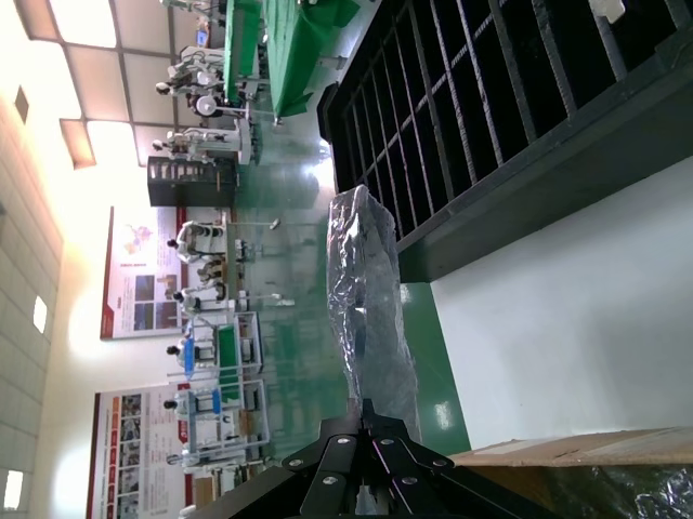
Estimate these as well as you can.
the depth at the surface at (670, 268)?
0.36 m

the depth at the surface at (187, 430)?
6.59 m

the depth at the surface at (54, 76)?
6.79 m

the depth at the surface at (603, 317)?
0.42 m

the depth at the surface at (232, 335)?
6.98 m

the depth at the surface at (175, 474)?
7.03 m

